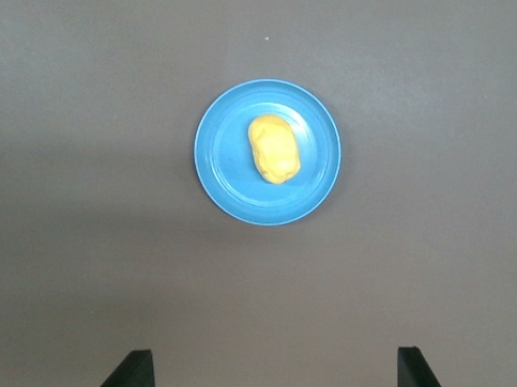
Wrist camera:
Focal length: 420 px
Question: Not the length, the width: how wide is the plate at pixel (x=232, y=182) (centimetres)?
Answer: The span of the plate at pixel (x=232, y=182) from edge to edge is 19.5 cm.

